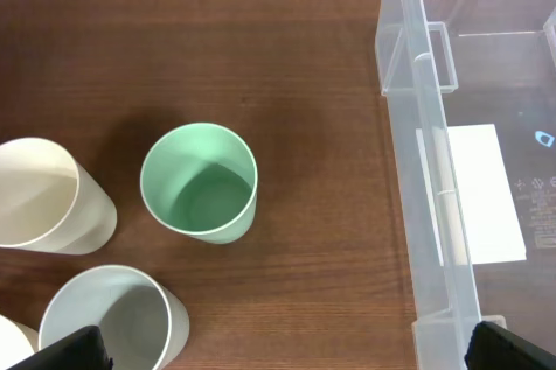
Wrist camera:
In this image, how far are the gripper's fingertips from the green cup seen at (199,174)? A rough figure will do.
24 centimetres from the fingertips.

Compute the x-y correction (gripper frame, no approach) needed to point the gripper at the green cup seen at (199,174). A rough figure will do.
The gripper should go 8 centimetres left and 4 centimetres down.

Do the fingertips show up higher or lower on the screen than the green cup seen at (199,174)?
The fingertips are lower in the photo.

